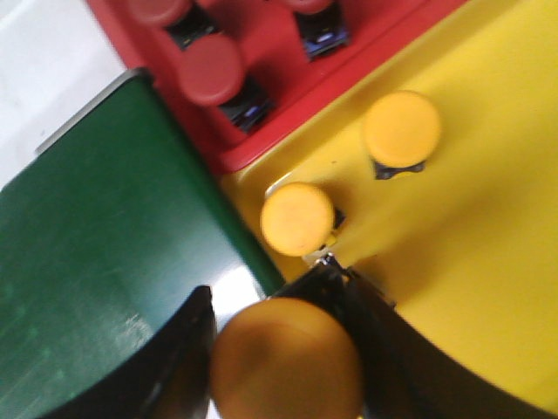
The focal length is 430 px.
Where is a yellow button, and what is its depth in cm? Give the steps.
Location: (402, 127)
Endpoints: (364, 129), (440, 129)
Apparent size = 440 − 364 = 76 px
Actual size ≈ 3.7 cm
Distance from the camera = focal length × actual size ÷ apparent size = 430 × 3.7 ÷ 76 = 20.9 cm
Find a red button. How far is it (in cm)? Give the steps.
Location: (212, 74)
Endpoints: (212, 34), (212, 105)
Apparent size = 105 − 34 = 71 px
Actual size ≈ 3.8 cm
Distance from the camera = focal length × actual size ÷ apparent size = 430 × 3.8 ÷ 71 = 23.0 cm
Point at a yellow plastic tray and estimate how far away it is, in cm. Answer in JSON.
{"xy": [458, 236], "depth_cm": 27.9}
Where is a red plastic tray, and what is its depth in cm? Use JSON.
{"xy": [301, 86], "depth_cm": 30.0}
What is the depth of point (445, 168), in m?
0.28
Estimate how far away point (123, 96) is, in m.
0.25
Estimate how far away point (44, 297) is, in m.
0.26
